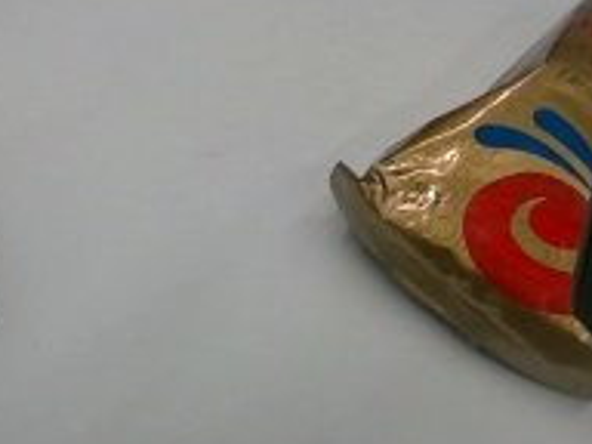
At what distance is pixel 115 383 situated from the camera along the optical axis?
17.3cm

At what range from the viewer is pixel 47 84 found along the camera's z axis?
272mm

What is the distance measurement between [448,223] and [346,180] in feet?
0.108

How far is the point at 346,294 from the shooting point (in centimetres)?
19.5

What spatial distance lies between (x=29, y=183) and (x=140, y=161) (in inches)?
1.57

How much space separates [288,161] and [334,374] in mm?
86

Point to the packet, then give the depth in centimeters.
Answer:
[575,168], 19.2 centimeters

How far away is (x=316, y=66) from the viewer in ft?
0.909

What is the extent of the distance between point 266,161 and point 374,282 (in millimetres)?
63

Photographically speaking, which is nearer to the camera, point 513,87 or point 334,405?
point 334,405

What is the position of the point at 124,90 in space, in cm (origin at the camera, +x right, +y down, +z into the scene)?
(-7.0, -5.4, 26.7)

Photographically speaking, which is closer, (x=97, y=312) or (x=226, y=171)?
(x=97, y=312)

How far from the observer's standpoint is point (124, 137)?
247 millimetres

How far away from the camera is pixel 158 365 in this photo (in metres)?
0.177

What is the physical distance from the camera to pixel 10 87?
27.1cm

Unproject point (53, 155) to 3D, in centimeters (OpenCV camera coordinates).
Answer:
(-9.0, -2.4, 23.9)

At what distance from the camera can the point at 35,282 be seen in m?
0.197
